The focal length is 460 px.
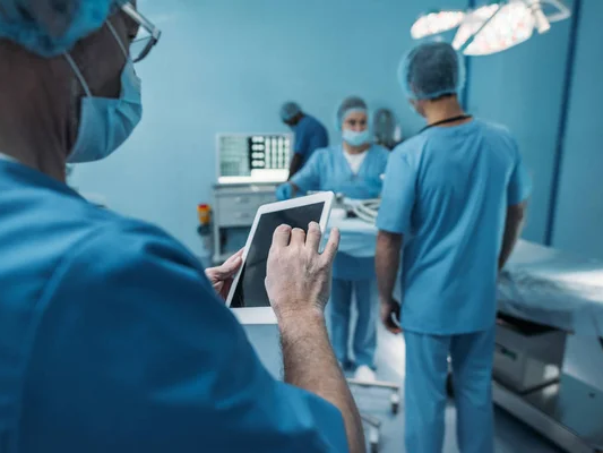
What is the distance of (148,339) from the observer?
0.35 m

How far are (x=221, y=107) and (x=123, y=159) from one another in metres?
0.90

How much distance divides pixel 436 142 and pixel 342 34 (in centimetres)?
293

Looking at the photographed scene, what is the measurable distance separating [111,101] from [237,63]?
3462 millimetres

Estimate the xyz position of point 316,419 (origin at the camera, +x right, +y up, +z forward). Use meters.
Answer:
(0.01, -0.19, 0.44)

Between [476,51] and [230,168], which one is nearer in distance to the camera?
[476,51]

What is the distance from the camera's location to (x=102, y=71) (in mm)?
511

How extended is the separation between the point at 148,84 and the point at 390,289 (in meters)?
2.90

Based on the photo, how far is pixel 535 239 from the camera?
10.6ft

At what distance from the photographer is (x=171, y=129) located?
376 cm

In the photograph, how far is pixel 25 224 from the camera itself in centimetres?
35

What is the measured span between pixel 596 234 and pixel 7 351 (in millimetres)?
3087

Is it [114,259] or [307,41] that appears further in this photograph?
[307,41]

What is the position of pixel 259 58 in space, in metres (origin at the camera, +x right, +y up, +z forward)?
(-0.35, 1.40, 3.82)

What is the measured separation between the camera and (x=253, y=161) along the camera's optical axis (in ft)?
12.5

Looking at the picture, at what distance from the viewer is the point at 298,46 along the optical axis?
3867 millimetres

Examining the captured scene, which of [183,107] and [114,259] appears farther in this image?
[183,107]

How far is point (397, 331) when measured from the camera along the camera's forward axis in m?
1.64

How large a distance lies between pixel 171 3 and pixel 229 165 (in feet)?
4.30

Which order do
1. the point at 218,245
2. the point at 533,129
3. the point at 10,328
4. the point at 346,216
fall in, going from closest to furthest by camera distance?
the point at 10,328
the point at 346,216
the point at 533,129
the point at 218,245

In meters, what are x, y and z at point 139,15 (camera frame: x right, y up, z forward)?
(-0.19, 0.24, 0.53)

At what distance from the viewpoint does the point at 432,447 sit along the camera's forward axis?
1481 mm

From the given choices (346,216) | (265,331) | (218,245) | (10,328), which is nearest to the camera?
(10,328)
